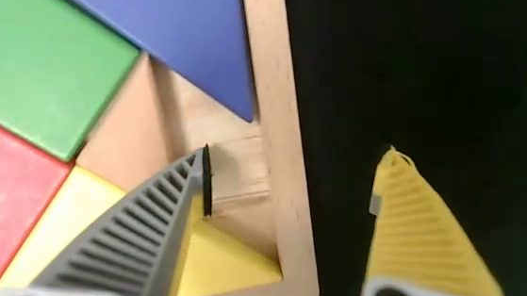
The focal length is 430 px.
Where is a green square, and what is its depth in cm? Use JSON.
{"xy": [37, 66], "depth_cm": 10.6}
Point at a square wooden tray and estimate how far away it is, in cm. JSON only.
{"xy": [261, 198], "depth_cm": 12.4}
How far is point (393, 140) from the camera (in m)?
0.120
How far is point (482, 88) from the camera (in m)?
0.117
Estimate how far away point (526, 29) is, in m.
0.114
